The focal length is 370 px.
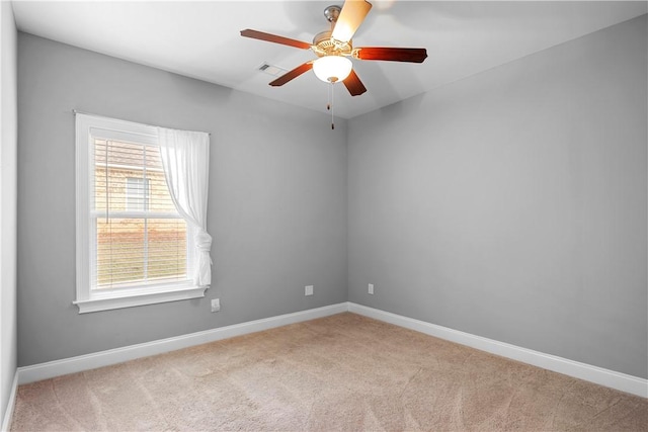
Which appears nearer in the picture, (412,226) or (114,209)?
(114,209)

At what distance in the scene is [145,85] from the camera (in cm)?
334

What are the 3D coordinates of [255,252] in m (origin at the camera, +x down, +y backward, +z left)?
(0.41, -4.09, 0.76)

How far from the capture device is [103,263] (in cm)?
315

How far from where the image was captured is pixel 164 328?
3430mm

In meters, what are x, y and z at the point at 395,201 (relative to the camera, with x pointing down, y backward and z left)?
(-0.17, -4.33, -0.84)

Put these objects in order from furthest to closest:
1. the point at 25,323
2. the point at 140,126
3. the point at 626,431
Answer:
the point at 140,126 → the point at 25,323 → the point at 626,431

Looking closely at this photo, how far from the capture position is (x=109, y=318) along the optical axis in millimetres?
3133

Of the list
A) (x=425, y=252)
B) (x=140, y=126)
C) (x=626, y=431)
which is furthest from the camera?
(x=425, y=252)

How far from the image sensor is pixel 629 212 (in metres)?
2.65

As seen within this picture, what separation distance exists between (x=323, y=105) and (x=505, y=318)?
3042 millimetres

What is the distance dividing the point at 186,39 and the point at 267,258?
2.32 meters

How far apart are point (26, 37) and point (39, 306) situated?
2054 mm

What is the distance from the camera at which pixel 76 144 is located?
2980 millimetres

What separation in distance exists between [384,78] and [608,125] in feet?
6.24

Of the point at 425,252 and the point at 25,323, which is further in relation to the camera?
the point at 425,252

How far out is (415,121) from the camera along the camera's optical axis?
410 centimetres

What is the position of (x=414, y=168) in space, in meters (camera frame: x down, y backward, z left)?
(-0.54, -4.12, -1.02)

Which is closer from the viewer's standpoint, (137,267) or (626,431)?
(626,431)

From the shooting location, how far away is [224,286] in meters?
3.83

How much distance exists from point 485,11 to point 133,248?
134 inches

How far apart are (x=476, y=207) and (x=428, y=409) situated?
195cm

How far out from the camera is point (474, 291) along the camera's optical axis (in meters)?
3.57
